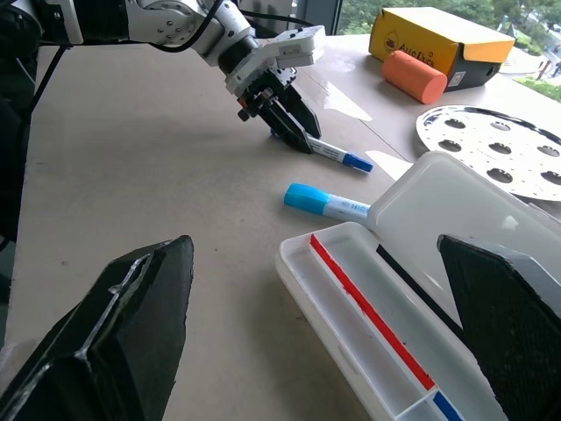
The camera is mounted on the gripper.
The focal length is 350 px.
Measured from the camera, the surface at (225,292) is 24.6cm away.
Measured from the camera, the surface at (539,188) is 35.3cm away.
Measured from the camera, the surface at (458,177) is 24.7cm away.
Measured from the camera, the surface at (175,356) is 8.0cm away.
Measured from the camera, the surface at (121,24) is 31.3cm away.
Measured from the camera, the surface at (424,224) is 25.4cm away.
